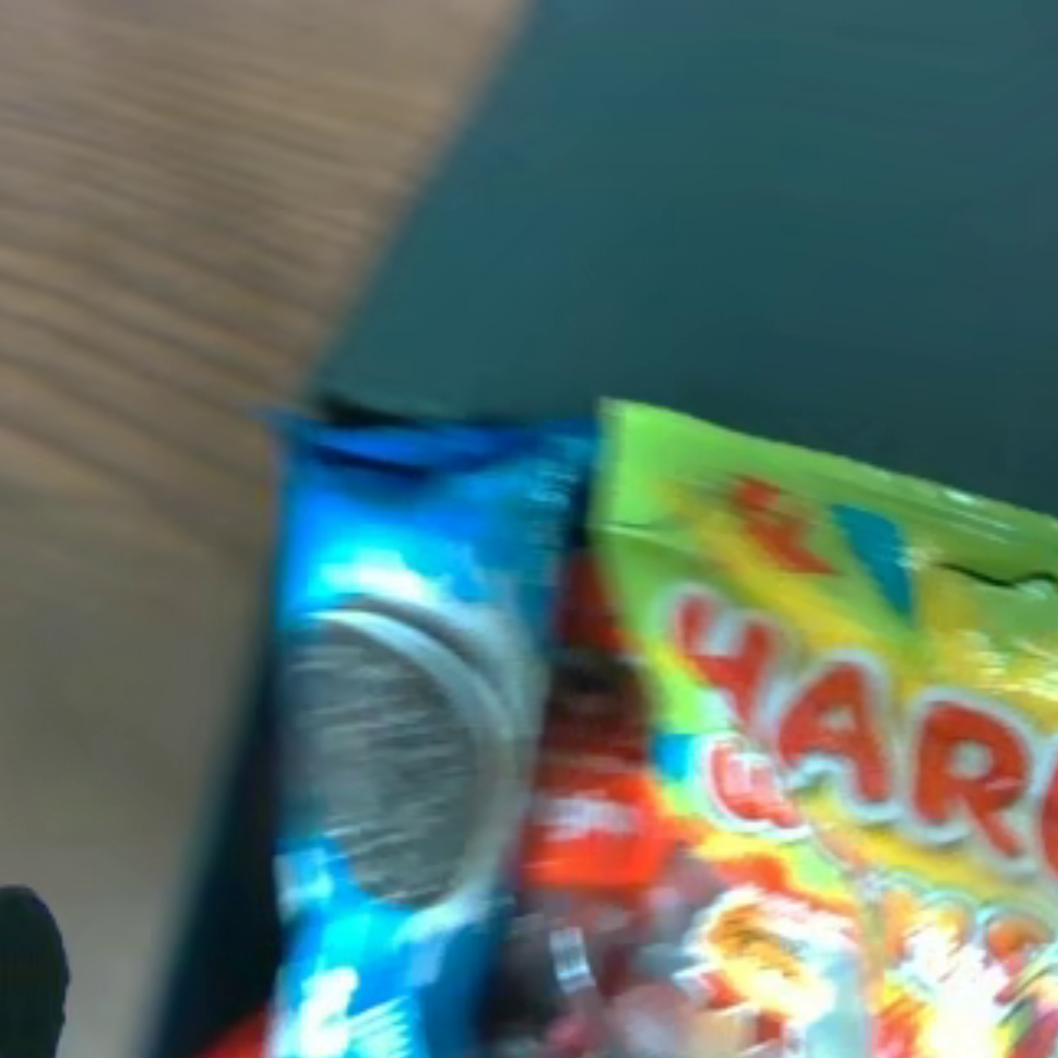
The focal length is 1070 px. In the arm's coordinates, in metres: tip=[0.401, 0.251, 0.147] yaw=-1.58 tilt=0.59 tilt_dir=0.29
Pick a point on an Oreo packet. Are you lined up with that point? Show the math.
Oreo packet: at (427, 506)
Going straight down, the gripper lands at: (668, 848)
Offset right in the image ≈ -0.032 m
Offset up in the image ≈ 0.055 m
Image right, in the arm's axes = (cos(yaw), sin(yaw)) = (cos(-1.58), sin(-1.58)) = (-0.009, -1.000)
Image up, in the arm's axes = (-sin(yaw), cos(yaw)) = (1.000, -0.009)
Move = offset right × image right + offset up × image up = -0.032 × (-0.009, -1.000) + 0.055 × (1.000, -0.009) = (0.055, 0.032) m
Target = tip + move = (0.401, 0.251) + (0.055, 0.032) = (0.456, 0.283) m
Length of the move = √(0.055² + 0.032²) = 0.064 m
Lined up (within 0.02 m)? 0.064 ≥ 0.02, so no
